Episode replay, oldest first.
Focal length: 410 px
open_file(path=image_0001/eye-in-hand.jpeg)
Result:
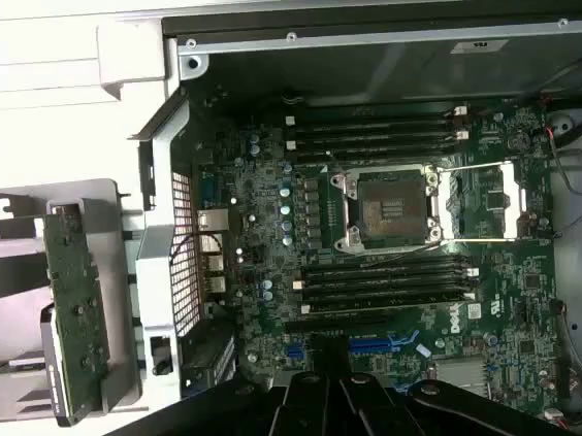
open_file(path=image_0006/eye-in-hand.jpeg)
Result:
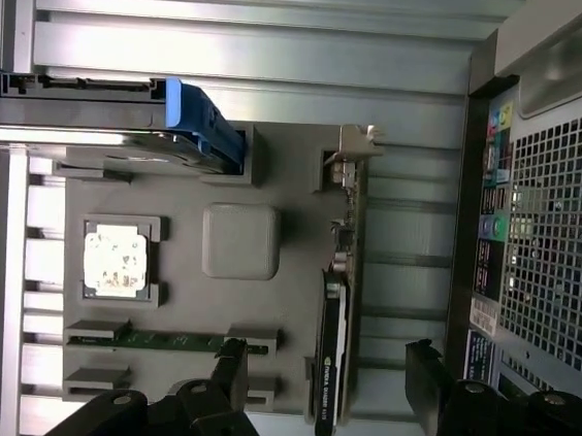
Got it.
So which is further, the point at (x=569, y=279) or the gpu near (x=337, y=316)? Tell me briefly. The gpu near (x=337, y=316), I'd say.
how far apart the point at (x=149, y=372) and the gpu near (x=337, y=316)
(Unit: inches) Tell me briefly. I get 6.5 inches.
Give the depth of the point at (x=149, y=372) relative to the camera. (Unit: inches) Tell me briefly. The depth is 11.8 inches.
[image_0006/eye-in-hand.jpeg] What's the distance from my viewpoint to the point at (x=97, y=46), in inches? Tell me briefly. 12.0 inches from the camera.
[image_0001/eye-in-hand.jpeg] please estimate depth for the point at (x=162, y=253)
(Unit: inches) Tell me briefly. Depth: 8.1 inches.
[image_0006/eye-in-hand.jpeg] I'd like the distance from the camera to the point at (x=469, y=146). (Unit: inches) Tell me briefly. I'd say 10.9 inches.
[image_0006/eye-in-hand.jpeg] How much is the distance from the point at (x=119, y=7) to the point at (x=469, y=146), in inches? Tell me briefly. Approximately 10.7 inches.
